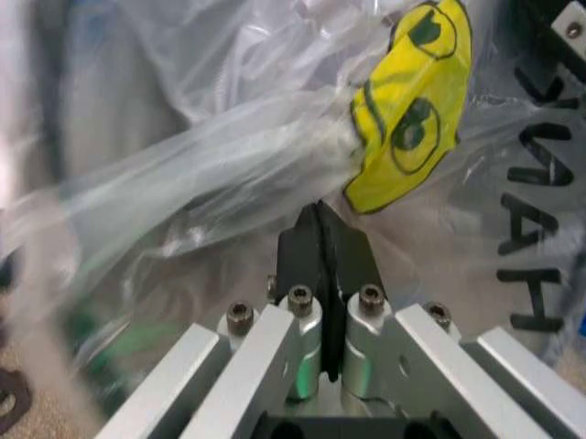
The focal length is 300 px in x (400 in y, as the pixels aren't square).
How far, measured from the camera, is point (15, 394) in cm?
34.9

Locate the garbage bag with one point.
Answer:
(229, 146)
